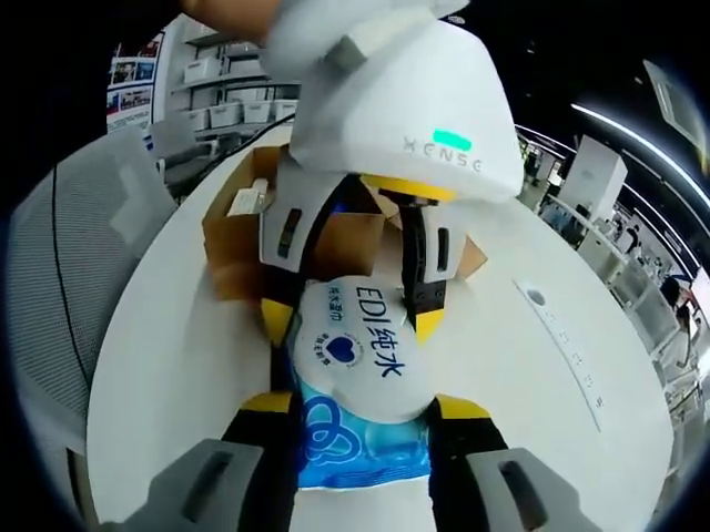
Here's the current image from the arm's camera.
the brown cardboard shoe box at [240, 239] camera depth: 6.6 in
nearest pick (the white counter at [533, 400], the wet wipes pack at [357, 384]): the wet wipes pack
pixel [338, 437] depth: 3.4 in
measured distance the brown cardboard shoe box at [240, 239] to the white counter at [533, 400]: 12.6 in
